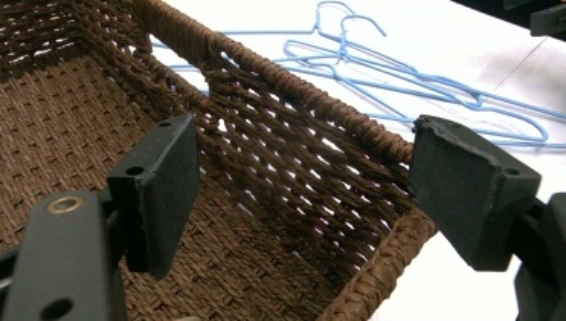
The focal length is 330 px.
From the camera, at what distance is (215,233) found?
22.4 cm

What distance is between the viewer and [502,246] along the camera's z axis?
0.257 ft

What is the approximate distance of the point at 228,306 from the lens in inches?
7.56

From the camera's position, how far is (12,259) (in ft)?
0.21

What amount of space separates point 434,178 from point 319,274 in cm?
13.6

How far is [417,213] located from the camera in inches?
3.93

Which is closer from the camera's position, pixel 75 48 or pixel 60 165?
pixel 60 165

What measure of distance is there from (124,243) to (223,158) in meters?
0.15

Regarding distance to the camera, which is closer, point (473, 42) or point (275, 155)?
point (275, 155)

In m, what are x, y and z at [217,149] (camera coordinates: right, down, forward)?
(-0.046, -0.008, 0.232)

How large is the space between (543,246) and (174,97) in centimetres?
22.9

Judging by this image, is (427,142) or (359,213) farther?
(359,213)

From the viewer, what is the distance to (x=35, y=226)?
6.6 centimetres

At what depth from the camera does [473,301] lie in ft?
0.69

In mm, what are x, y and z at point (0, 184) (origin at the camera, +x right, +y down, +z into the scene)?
(-200, 17, 233)

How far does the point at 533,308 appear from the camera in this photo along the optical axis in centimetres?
6.8

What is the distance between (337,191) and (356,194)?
1.1cm

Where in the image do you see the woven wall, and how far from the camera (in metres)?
(296, 90), 0.156 metres

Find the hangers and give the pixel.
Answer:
[388, 75]
